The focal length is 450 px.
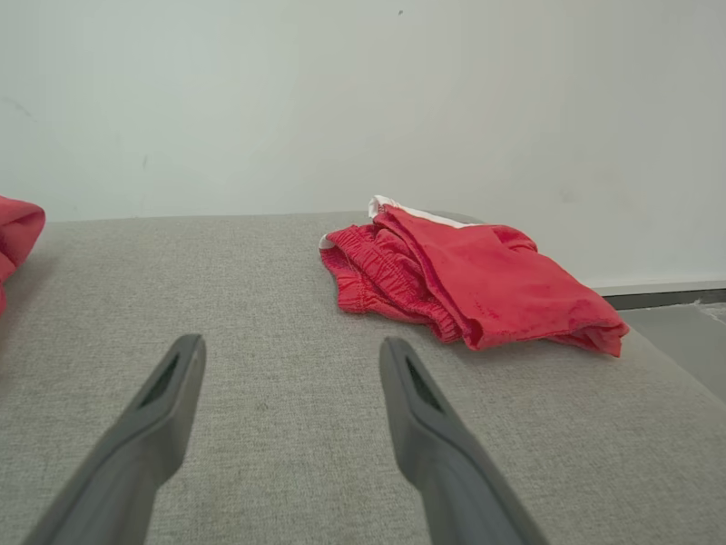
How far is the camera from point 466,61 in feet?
2.29

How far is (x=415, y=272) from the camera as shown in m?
0.29

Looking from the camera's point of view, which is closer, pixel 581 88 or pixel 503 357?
pixel 503 357

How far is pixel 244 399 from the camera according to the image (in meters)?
0.22

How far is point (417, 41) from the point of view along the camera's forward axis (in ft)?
2.18

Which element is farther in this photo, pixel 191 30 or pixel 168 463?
pixel 191 30

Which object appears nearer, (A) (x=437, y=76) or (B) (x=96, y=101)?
(B) (x=96, y=101)

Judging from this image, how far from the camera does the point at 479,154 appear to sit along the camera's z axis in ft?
2.55

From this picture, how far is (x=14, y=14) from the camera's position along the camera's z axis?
0.51 metres

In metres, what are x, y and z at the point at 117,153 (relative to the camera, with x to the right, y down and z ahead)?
(-0.365, -0.177, 0.623)

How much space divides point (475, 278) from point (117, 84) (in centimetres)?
57.0

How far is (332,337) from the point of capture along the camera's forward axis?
0.885 feet

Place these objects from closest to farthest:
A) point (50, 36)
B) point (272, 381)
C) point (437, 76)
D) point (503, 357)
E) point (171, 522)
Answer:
point (171, 522) → point (272, 381) → point (503, 357) → point (50, 36) → point (437, 76)

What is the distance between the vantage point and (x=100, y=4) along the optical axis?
1.749 ft

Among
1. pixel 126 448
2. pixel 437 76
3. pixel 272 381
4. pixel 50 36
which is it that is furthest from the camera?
pixel 437 76

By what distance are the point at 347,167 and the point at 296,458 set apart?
588mm

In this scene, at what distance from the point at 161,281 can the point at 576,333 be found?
276 mm

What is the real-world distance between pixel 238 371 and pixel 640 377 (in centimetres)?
24.1

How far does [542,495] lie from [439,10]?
646 mm

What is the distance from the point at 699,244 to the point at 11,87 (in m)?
1.25

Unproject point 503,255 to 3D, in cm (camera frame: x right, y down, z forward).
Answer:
(9.3, -1.1, 32.0)

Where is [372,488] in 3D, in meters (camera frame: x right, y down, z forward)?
(0.004, 0.093, 0.192)

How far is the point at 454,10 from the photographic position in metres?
0.66
